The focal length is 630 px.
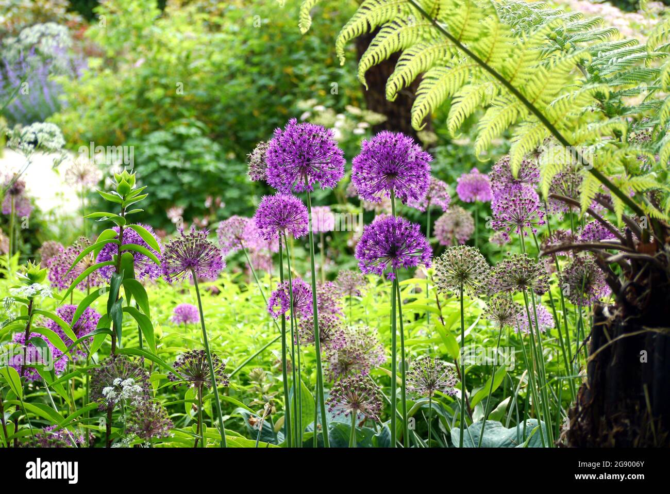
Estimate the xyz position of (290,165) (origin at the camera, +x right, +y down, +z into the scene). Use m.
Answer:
(-0.11, -0.20, 1.56)

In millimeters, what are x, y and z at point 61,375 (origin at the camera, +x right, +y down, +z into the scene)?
(-1120, 525, 2562)

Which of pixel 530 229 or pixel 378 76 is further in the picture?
pixel 378 76

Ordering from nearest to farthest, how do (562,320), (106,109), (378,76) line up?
(562,320) → (378,76) → (106,109)

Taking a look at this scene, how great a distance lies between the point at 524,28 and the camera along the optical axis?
191 cm

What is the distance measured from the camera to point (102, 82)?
852cm

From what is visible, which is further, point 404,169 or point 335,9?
point 335,9

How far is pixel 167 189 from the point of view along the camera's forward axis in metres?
7.01

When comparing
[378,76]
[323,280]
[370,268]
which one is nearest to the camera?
[370,268]

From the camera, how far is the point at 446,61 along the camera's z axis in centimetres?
149

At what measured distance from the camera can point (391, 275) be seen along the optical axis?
1388 mm

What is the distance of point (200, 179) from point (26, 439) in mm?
5383

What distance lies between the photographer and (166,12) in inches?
419

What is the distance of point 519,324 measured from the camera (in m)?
1.83

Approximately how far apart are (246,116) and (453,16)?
7.39 metres

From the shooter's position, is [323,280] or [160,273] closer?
[160,273]

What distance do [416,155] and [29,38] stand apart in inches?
208

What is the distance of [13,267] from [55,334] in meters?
2.41

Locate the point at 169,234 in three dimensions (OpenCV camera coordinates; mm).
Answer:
(-1788, -136, 6750)

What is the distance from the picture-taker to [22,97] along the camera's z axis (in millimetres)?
10711

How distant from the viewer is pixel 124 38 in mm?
8672

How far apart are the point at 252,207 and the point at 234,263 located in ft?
2.79

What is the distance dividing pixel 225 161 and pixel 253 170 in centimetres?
617
